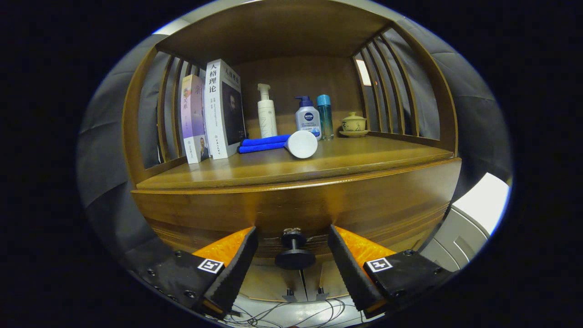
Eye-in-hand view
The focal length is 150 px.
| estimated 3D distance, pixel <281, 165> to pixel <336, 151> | 4.1 inches. |
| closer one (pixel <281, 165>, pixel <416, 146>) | Pixel <281, 165>. |
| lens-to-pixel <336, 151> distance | 9.2 inches. |
